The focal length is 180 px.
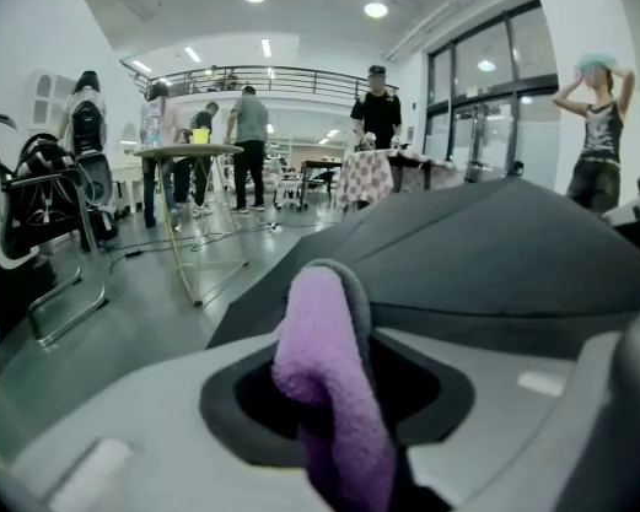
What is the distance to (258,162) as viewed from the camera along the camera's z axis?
2.137m

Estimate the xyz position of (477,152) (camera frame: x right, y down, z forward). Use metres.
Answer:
(3.198, -2.037, 2.668)

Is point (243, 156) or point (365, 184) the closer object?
point (365, 184)

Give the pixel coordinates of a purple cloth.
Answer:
(333,395)

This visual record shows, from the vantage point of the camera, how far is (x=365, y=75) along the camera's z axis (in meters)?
3.891

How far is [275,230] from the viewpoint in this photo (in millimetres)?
1644

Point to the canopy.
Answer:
[505,259]

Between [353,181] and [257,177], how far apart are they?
144.4 centimetres

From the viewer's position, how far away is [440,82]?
3.000m

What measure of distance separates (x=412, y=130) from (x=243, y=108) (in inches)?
174.75

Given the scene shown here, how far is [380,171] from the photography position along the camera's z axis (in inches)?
43.80

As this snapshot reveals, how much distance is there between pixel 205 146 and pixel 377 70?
184.9cm

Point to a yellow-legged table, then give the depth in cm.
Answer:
[188, 151], 57.7 cm

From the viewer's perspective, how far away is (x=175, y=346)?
0.564 m

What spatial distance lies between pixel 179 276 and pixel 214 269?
0.209 metres

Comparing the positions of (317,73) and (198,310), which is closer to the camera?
(198,310)

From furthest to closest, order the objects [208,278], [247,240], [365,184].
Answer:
[247,240] → [365,184] → [208,278]

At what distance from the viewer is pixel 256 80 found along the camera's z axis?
374.4 centimetres

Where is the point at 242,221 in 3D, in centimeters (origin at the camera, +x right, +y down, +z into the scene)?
(-86.3, -37.2, 195.0)

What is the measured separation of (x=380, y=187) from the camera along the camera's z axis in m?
1.135
